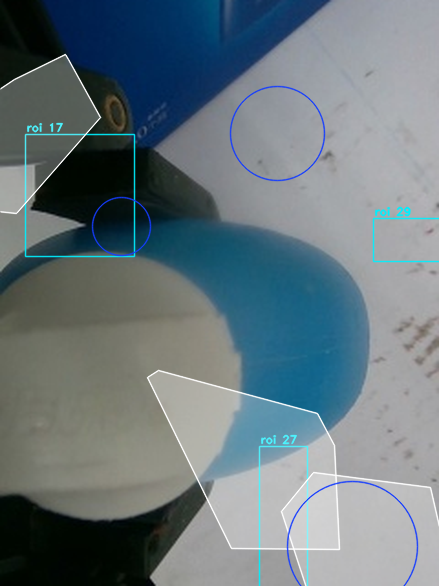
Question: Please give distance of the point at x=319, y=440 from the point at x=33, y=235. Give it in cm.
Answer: 23.0 centimeters

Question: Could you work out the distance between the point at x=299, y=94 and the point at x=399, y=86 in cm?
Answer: 6.3 centimeters

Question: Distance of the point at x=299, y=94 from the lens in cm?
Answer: 25.4 centimeters

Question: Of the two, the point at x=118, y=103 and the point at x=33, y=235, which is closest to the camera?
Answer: the point at x=118, y=103

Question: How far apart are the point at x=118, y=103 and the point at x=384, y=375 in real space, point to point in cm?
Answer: 23.4 centimeters

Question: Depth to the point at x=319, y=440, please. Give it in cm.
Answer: 25.2 centimeters

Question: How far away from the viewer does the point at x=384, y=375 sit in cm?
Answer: 25.0 centimeters

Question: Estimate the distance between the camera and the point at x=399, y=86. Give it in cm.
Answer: 25.1 centimeters

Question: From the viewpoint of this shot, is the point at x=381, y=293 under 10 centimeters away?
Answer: no

